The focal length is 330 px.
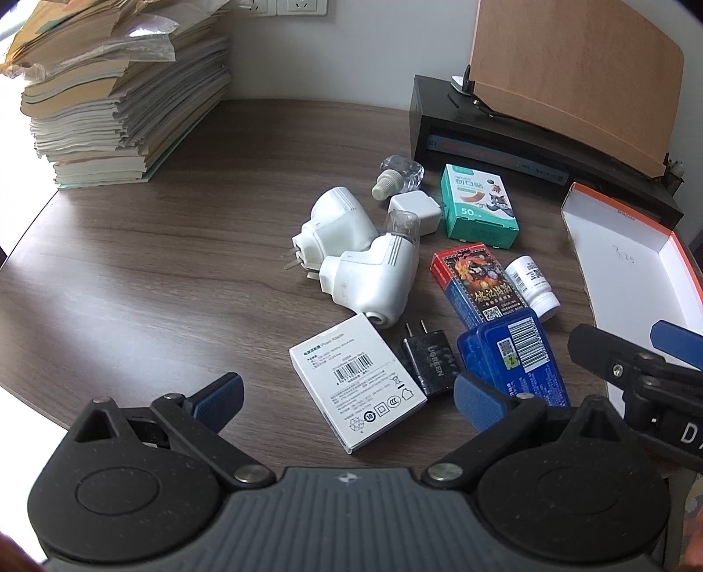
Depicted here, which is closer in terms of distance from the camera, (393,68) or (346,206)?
(346,206)

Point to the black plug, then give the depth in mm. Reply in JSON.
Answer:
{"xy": [427, 360], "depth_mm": 219}

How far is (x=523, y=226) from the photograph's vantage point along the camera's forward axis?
347 mm

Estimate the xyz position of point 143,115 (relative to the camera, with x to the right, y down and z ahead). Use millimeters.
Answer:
(-259, -231, 302)

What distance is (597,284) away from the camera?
301 millimetres

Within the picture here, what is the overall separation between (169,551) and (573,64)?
22.27 inches

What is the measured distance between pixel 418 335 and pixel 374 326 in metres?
0.033

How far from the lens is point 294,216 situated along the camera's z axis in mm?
324

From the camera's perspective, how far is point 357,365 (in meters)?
0.209

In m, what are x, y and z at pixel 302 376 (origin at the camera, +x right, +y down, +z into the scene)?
(-0.032, 0.051, 0.213)

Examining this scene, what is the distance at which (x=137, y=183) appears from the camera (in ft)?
1.166

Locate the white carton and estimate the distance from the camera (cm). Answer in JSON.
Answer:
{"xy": [357, 382], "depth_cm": 20.3}

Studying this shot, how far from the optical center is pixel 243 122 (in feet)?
1.488

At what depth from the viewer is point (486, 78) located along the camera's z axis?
33.5 cm

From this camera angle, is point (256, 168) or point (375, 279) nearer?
point (375, 279)

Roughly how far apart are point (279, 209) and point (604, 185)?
503mm

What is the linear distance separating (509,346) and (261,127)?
1.482 ft

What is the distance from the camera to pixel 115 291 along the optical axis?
258 millimetres

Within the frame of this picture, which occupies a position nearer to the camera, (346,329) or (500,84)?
(346,329)
